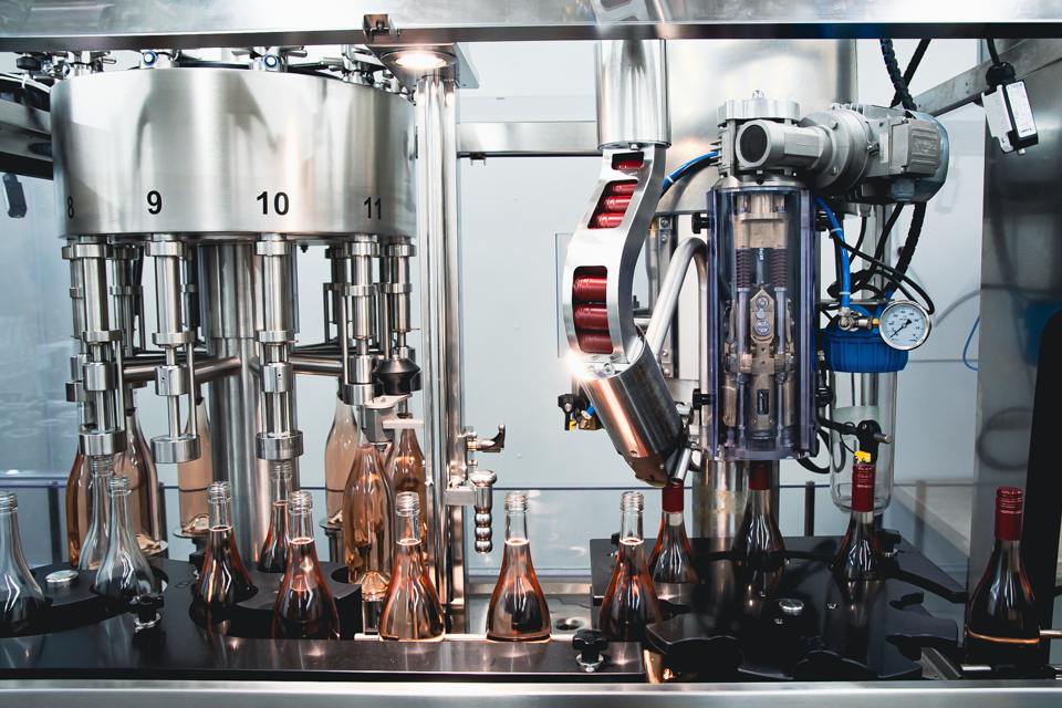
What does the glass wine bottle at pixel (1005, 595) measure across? Probably around 0.07 m.
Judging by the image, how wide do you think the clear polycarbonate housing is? I'd estimate 0.13 m.
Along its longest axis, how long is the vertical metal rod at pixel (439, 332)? Looks like 0.70 m.
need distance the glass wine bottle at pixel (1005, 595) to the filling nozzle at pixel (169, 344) They're about 1.08 m apart.
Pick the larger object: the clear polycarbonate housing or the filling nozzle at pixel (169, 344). Probably the clear polycarbonate housing.
